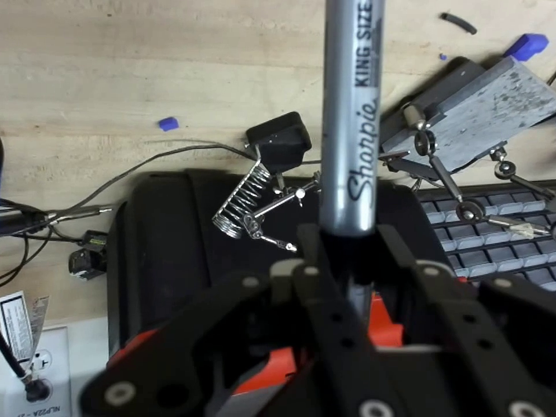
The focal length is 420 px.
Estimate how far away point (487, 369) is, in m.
0.079
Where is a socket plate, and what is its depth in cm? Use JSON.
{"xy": [55, 376], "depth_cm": 58.6}
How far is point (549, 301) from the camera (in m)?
0.111
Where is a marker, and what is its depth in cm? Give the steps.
Position in the image: (350, 116)
Edges: (322, 117), (379, 119)
Size in the image = √((379 − 322)² + (119 − 117)²) = 57 px
Physical size ≈ 2.0 cm
Depth = focal length × physical size ÷ size in the image = 420 × 2.0 ÷ 57 = 14.7 cm
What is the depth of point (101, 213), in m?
0.495
